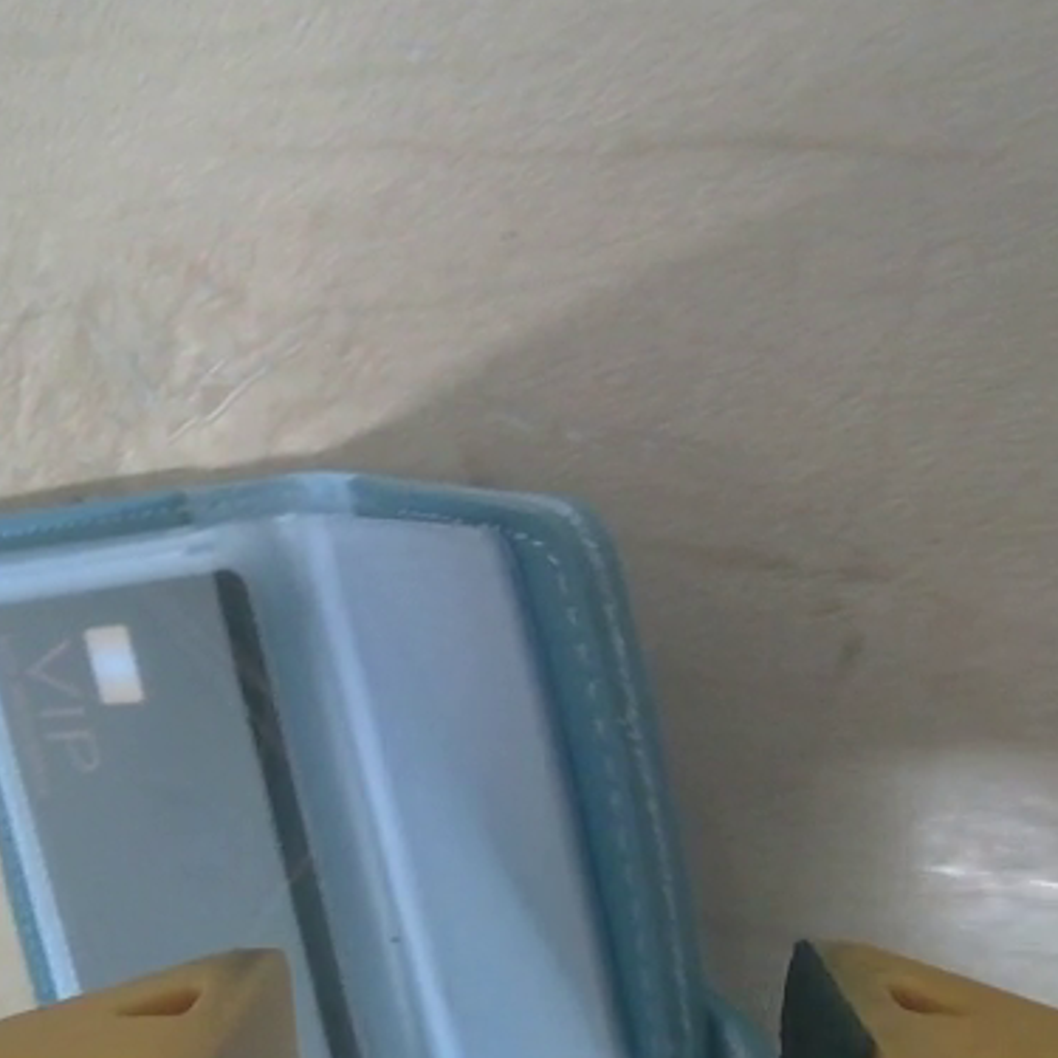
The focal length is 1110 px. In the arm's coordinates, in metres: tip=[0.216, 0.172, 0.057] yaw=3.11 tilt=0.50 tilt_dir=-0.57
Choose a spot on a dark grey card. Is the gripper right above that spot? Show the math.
Dark grey card: at (136, 774)
Going straight down, the gripper lands at: (693, 820)
Gap right in the image ≈ -0.079 m
Gap up in the image ≈ -0.004 m
Image right, in the arm's axes = (cos(yaw), sin(yaw)) = (cos(3.11), sin(3.11)) = (-1.000, 0.032)
Image up, in the arm's axes = (-sin(yaw), cos(yaw)) = (-0.032, -1.000)
Move = gap right × image right + gap up × image up = -0.079 × (-1.000, 0.032) + (-0.004) × (-0.032, -1.000) = (0.079, 0.001) m
Goal = tip + move = (0.216, 0.172) + (0.079, 0.001) = (0.295, 0.173) m
Distance to move = √(0.079² + 0.001²) = 0.079 m
Lined up (within 0.02 m)? 0.079 ≥ 0.02, so no
